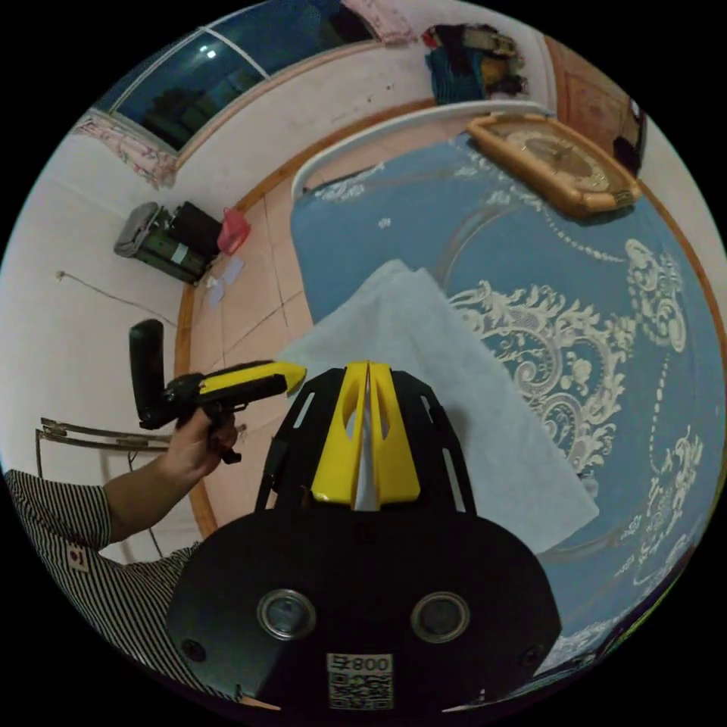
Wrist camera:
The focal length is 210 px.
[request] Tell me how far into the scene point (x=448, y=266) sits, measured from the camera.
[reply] 39.2 cm
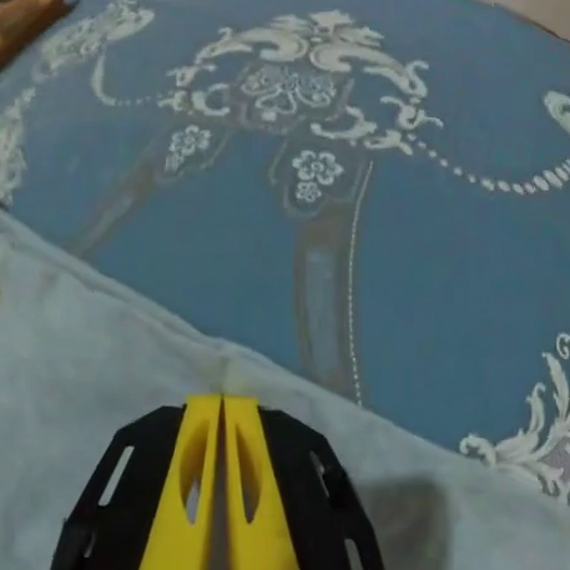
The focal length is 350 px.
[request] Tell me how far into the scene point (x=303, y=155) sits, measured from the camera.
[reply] 36.3 cm
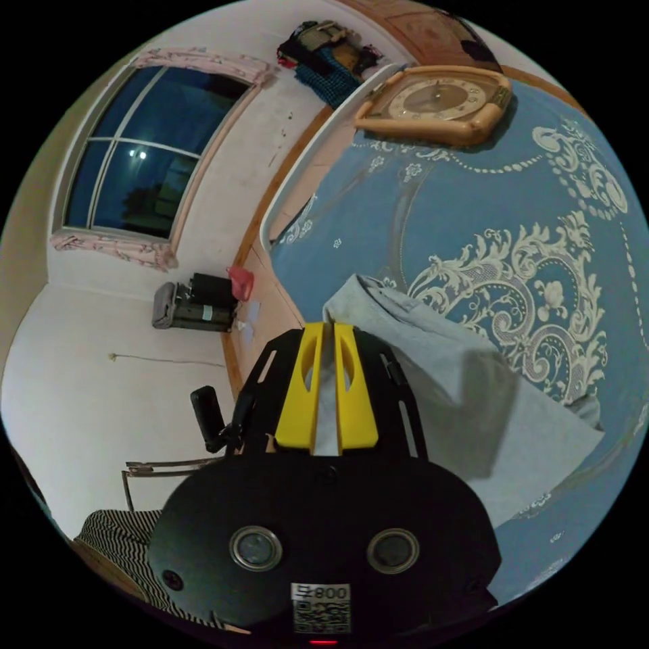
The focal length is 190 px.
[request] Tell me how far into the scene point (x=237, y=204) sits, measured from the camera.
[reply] 252.6 cm
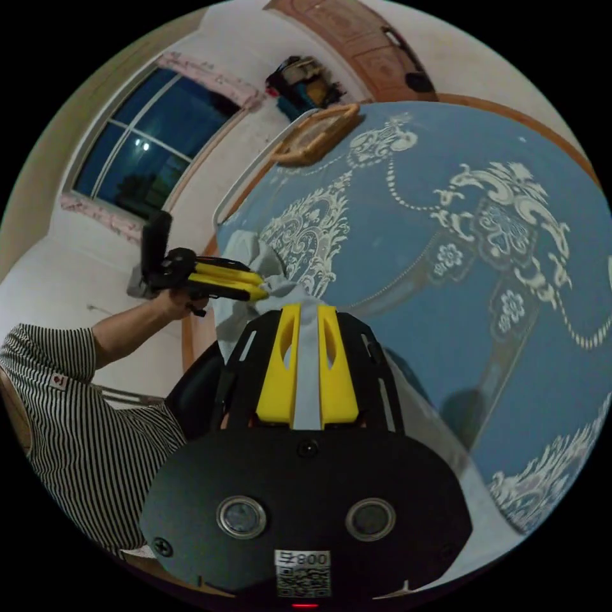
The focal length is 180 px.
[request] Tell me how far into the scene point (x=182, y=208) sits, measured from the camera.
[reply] 263.5 cm
